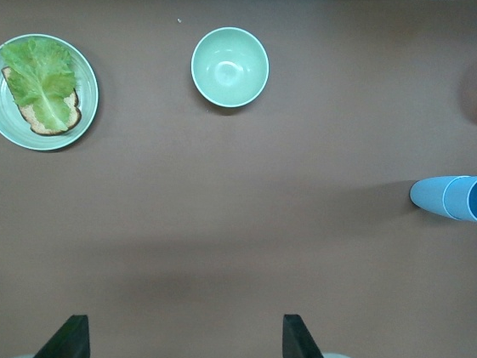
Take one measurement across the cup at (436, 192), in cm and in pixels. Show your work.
Physical size ≈ 6.8 cm
Opposite edges: (433, 212), (440, 176)
Apparent size = √((440 − 433)² + (212 − 176)²) = 37 px
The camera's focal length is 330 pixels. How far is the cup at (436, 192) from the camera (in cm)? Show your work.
Distance from the camera = focal length × physical size ÷ apparent size = 330 × 6.8 ÷ 37 = 60.6 cm
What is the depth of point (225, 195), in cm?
64.0
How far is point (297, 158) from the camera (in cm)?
64.3
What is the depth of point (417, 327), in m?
0.697
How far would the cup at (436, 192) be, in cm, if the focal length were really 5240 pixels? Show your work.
Distance from the camera = focal length × physical size ÷ apparent size = 5240 × 6.8 ÷ 37 = 963.0 cm
